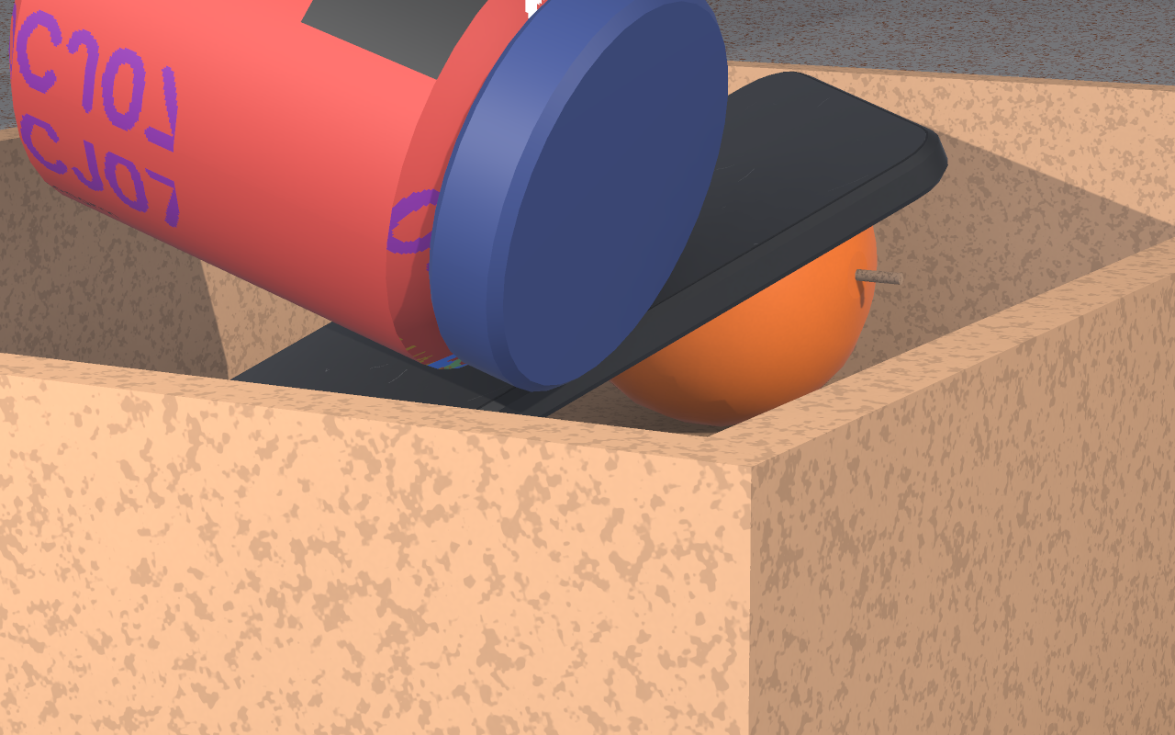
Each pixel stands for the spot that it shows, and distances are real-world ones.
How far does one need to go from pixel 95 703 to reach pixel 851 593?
9.7cm

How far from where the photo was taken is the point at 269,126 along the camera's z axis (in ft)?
1.731

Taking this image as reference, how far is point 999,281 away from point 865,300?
0.053 metres

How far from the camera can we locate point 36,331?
63.3 cm

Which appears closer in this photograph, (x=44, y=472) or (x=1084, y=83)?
(x=44, y=472)

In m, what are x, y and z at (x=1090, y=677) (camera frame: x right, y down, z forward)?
(0.072, 0.044, 0.453)

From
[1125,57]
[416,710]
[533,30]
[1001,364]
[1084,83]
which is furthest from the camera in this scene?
[1125,57]

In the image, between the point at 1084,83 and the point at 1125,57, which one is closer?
the point at 1084,83

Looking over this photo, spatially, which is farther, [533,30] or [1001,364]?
[533,30]

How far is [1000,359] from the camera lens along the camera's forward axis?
0.410m

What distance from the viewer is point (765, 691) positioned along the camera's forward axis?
356mm

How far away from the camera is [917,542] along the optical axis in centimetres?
39.1

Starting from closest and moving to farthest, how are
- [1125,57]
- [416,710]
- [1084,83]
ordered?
[416,710], [1084,83], [1125,57]

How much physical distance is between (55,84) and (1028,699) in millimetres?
214

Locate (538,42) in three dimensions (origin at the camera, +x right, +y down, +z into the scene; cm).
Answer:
(-0.8, -5.3, 51.6)

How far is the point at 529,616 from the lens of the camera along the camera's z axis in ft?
1.195

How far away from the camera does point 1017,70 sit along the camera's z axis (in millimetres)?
1440

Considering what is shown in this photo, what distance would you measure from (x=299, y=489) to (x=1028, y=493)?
10.4 cm

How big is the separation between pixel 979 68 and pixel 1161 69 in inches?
3.24

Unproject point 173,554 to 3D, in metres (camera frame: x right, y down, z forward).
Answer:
(-0.051, 0.023, 0.388)

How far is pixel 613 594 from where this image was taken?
358 mm

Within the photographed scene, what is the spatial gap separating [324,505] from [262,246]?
17.1cm

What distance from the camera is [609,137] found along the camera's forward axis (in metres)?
0.531
